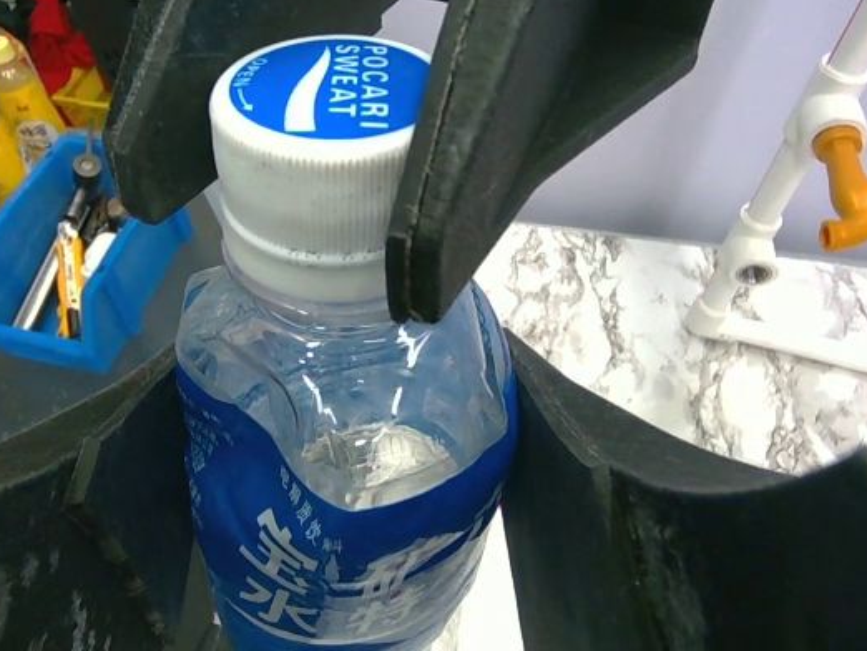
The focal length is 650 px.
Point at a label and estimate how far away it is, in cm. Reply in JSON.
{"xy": [308, 572], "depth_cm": 9.6}
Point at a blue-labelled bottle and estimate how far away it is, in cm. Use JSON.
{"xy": [352, 434], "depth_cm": 9.1}
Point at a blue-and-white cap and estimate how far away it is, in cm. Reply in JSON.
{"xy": [316, 112], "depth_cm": 7.8}
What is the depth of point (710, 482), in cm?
6.1
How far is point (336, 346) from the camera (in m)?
0.09
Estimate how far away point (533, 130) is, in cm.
8.9
